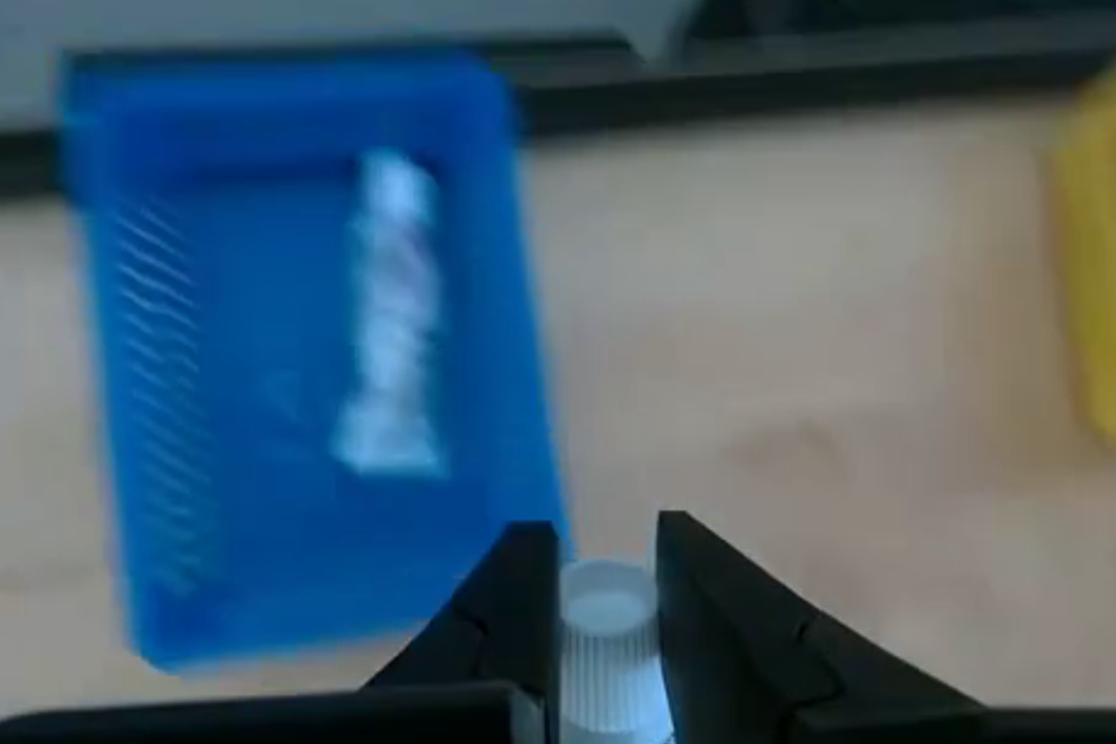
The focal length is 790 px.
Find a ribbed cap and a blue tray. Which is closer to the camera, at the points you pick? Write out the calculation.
Ribbed cap: at (613, 682), depth: about 9.4 cm
Blue tray: at (283, 553), depth: about 25.2 cm
Depths: 9.4 < 25.2
Closer: ribbed cap
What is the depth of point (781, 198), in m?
0.30
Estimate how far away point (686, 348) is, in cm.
28.6
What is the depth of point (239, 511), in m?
0.25
